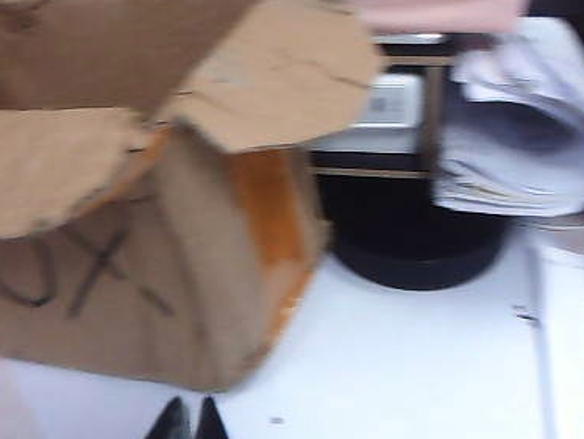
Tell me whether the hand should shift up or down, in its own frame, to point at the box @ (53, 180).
down

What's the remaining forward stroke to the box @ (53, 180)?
10.8 cm

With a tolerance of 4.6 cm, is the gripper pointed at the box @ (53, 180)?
nope

